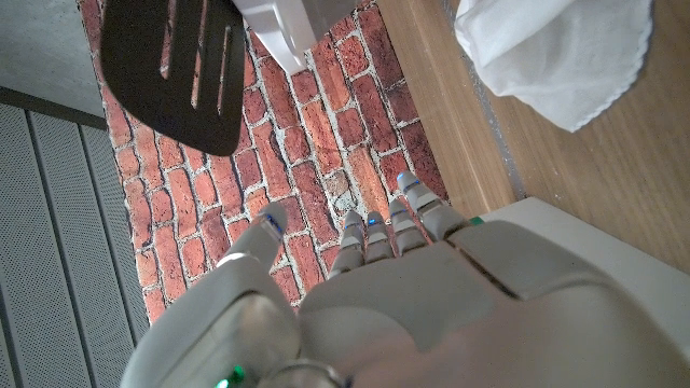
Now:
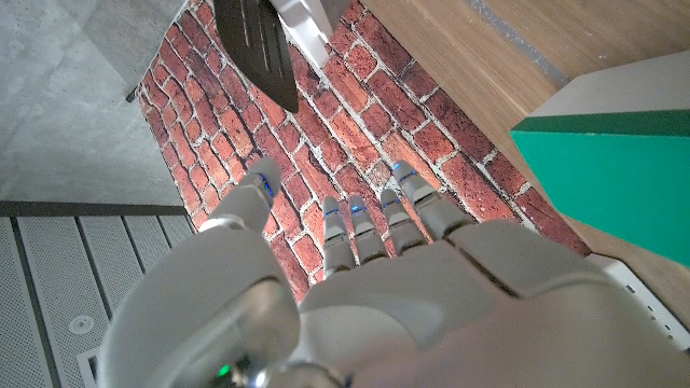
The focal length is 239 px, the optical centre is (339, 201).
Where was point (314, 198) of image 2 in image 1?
[263, 184]
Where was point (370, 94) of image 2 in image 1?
[352, 96]
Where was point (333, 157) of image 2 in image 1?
[296, 148]
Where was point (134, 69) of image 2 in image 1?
out of view
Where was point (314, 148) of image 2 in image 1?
[278, 129]
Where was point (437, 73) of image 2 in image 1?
[420, 106]
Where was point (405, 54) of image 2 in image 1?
[398, 70]
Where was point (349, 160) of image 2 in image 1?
[311, 157]
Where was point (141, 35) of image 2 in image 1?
out of view
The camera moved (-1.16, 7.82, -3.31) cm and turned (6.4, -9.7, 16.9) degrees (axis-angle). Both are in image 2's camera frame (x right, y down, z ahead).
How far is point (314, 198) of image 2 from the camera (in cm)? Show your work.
Same point in image 1: (263, 184)
Lens distortion: small
Corrected for the turn = (263, 184) rotated by (-6.4, 9.7, -16.9) degrees = (307, 227)
Shift in y = 227 - 198 = 29 px
Pixels from centre = 227 - 201 = 26 px
Depth = (focal length * move down - pixels from centre * move ahead) / shift = (239 * 7.82 - 26 * (-3.31)) / 29 = (1868.98 - (-86.06)) / 29 = 1955.04 / 29 = 67.4 cm
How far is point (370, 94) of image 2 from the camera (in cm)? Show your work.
Same point in image 1: (352, 96)
Lens distortion: small, but non-square pixels can throw off triangulation
Depth ≈ 65.2 cm
